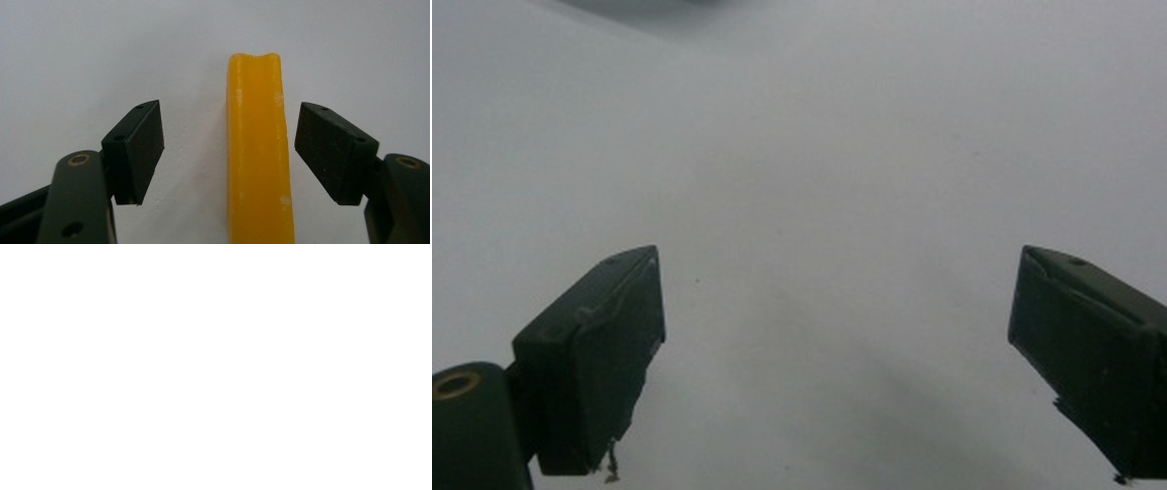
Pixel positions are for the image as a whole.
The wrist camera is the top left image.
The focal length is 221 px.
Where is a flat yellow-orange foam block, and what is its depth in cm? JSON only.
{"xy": [258, 153], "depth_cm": 11.4}
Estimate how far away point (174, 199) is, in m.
0.17
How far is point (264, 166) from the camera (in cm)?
11.2
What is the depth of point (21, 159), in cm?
17.6
